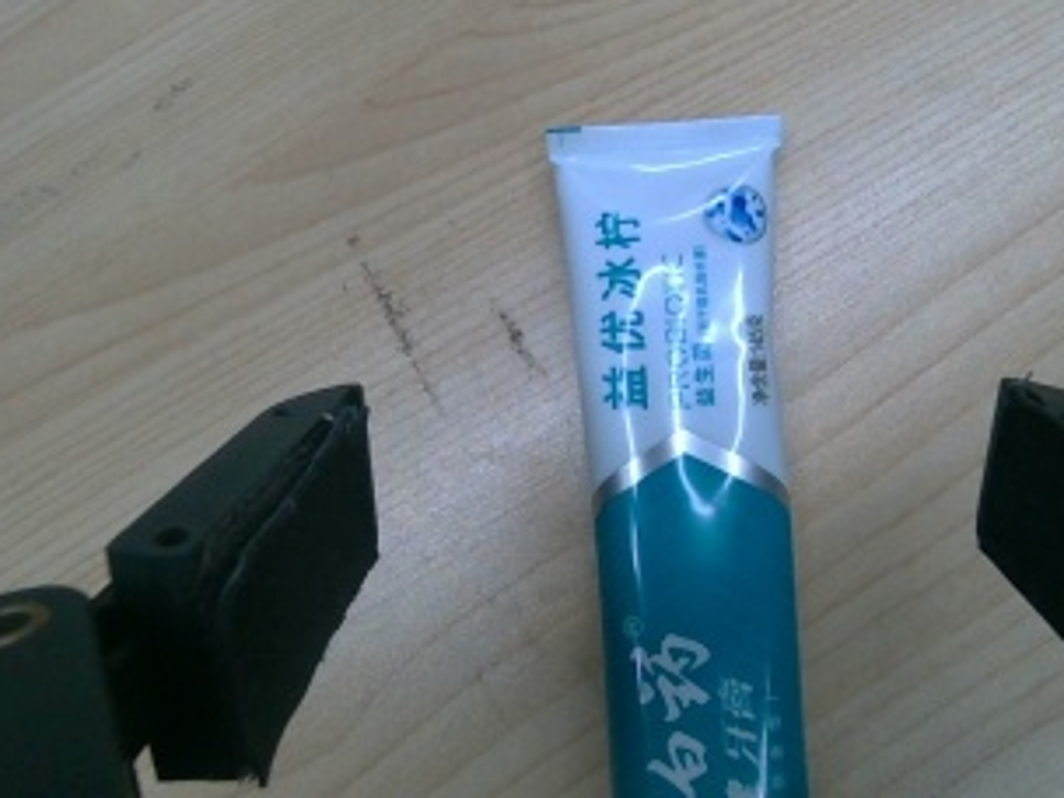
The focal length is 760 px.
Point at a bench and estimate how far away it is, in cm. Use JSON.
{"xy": [173, 169], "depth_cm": 17.0}
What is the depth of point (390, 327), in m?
0.160
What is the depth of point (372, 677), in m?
0.150
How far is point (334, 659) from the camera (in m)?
0.151
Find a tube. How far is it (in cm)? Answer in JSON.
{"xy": [694, 467], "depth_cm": 13.1}
